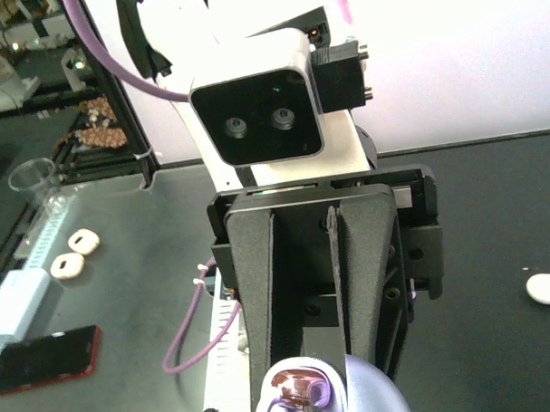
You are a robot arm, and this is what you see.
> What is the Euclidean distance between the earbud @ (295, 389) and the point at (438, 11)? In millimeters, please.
about 696 millimeters
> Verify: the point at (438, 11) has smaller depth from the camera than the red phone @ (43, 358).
no
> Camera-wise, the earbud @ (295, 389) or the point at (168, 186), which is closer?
the earbud @ (295, 389)
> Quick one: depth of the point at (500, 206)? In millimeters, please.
about 632 millimeters
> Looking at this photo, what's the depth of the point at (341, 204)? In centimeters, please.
about 14.6 centimeters
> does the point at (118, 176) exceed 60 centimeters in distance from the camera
yes
